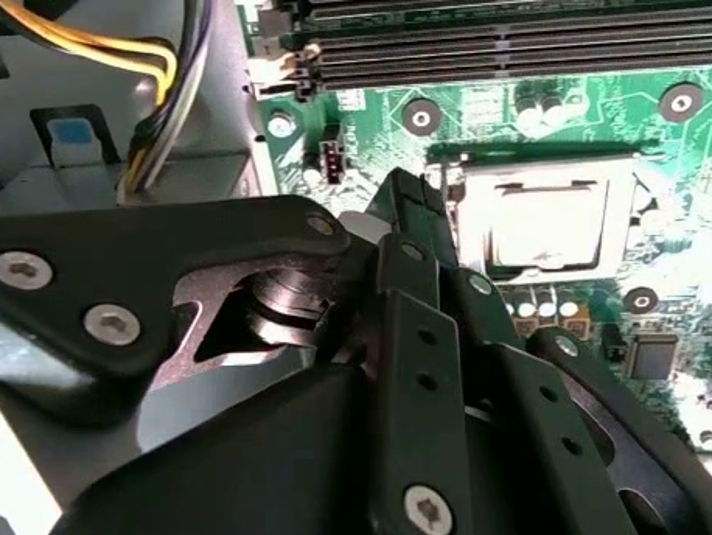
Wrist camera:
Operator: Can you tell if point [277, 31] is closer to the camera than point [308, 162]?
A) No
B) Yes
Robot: B) Yes
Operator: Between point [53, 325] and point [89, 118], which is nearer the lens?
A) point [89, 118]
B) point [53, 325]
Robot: B) point [53, 325]
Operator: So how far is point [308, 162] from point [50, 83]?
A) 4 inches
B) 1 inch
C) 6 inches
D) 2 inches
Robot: A) 4 inches
